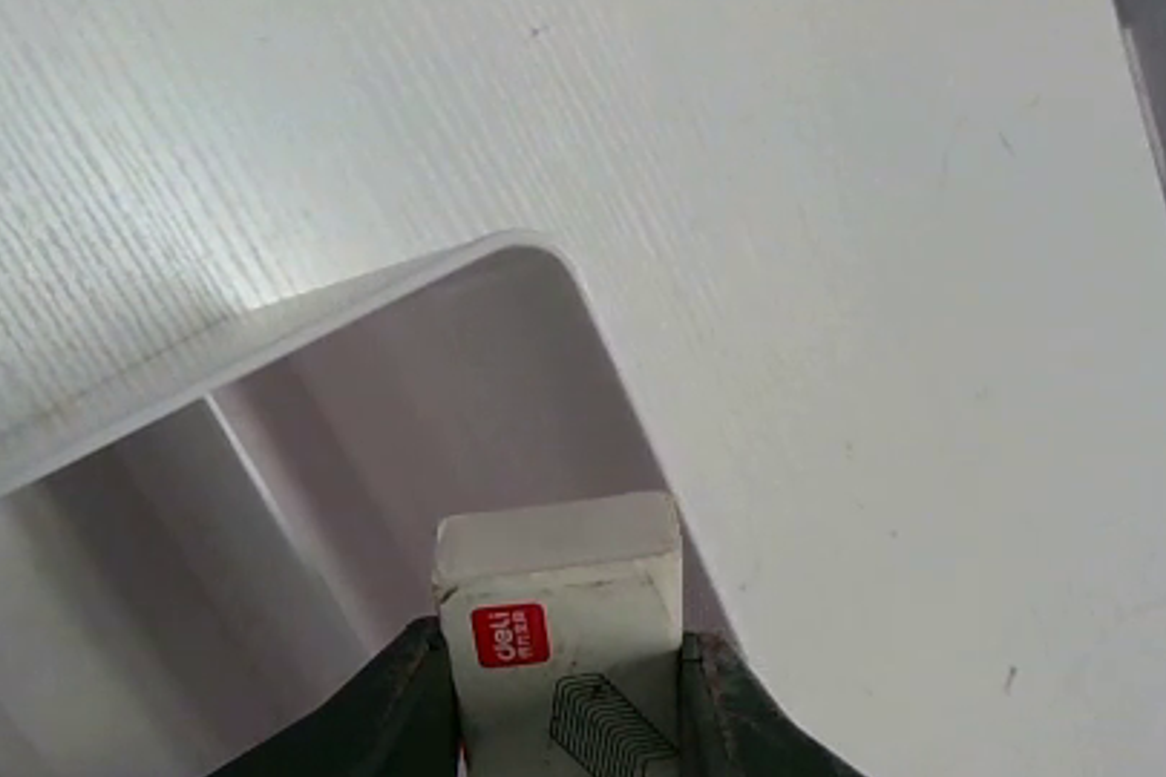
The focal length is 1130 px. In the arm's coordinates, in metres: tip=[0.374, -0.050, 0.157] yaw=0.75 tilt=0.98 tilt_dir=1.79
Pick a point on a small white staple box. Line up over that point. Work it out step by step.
Small white staple box: pixel (554, 576)
Where the gripper would land: (571, 650)
Error right in the image ~ -0.011 m
Error up in the image ~ 0.012 m
Image right, in the arm's axes = (cos(yaw), sin(yaw)) = (cos(0.75), sin(0.75)) = (0.732, 0.682)
Image up, in the arm's axes = (-sin(yaw), cos(yaw)) = (-0.682, 0.732)
Move = error right * image right + error up * image up = -0.011 * (0.732, 0.682) + 0.012 * (-0.682, 0.732) = (-0.016, 0.001) m
Goal = tip + move = (0.374, -0.050) + (-0.016, 0.001) = (0.358, -0.049) m
Distance to move = sqrt((-0.016)**2 + 0.001**2) = 0.016 m
Lined up to begin with (within 0.02 m)? 0.016 < 0.02, so yes
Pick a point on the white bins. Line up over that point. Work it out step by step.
White bins: pixel (289, 341)
Where the gripper would land: (571, 650)
Error right in the image ~ -0.028 m
Error up in the image ~ 0.041 m
Image right, in the arm's axes = (cos(yaw), sin(yaw)) = (cos(0.75), sin(0.75)) = (0.732, 0.682)
Image up, in the arm's axes = (-sin(yaw), cos(yaw)) = (-0.682, 0.732)
Move = error right * image right + error up * image up = -0.028 * (0.732, 0.682) + 0.041 * (-0.682, 0.732) = (-0.048, 0.011) m
Goal = tip + move = (0.374, -0.050) + (-0.048, 0.011) = (0.326, -0.039) m
Distance to move = sqrt((-0.048)**2 + 0.011**2) = 0.049 m
Lined up to begin with (within 0.02 m)? 0.049 >= 0.02, so no
